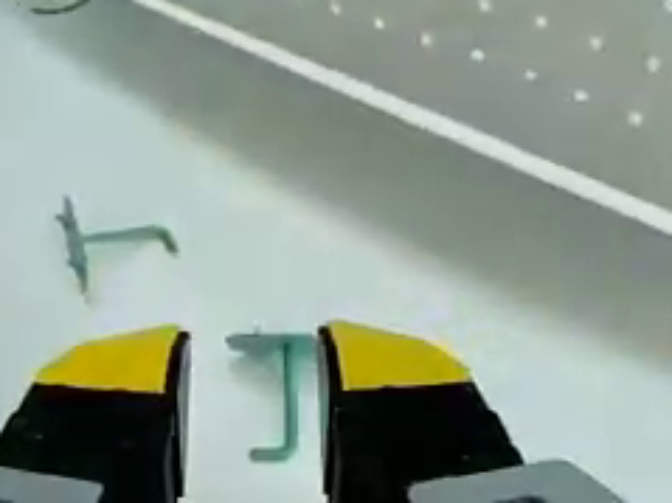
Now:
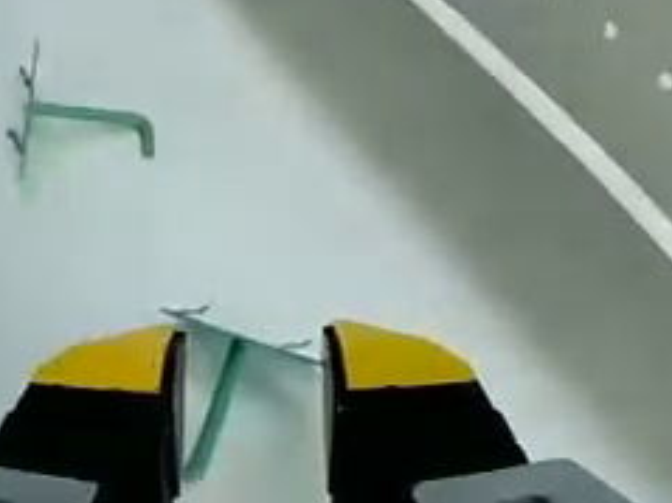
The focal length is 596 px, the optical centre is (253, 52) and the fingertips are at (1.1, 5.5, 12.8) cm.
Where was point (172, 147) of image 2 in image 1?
[193, 245]
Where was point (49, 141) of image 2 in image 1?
[101, 264]
